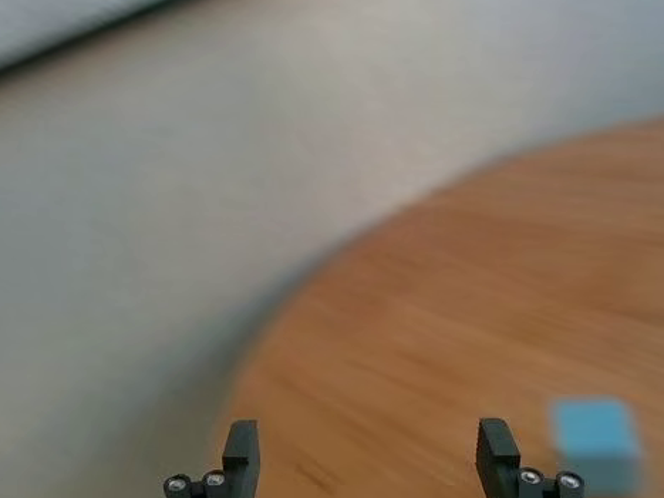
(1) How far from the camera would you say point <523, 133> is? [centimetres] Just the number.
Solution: 60.1
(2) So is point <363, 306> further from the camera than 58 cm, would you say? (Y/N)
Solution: N
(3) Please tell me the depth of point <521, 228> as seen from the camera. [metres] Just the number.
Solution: 0.455
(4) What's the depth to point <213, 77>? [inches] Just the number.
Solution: 18.0
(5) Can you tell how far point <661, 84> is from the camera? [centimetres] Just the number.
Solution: 65.9
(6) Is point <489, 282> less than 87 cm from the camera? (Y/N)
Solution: Y
